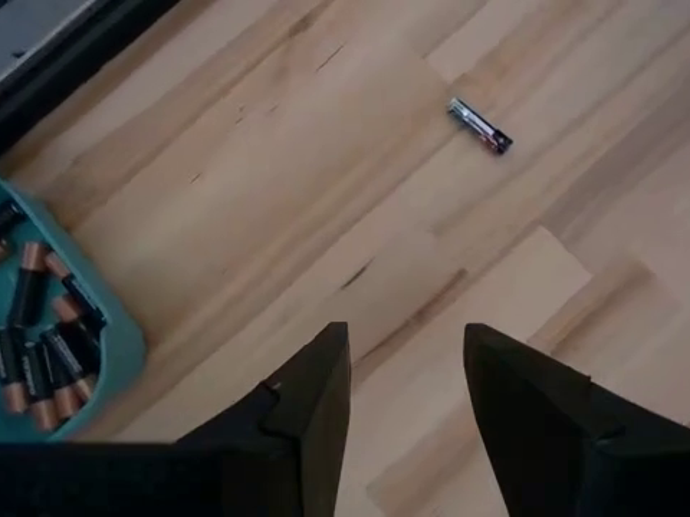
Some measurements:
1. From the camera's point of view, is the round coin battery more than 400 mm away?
This image doesn't seem to have a round coin battery in it.
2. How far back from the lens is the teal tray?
around 276 mm
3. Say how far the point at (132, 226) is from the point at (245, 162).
around 76 mm
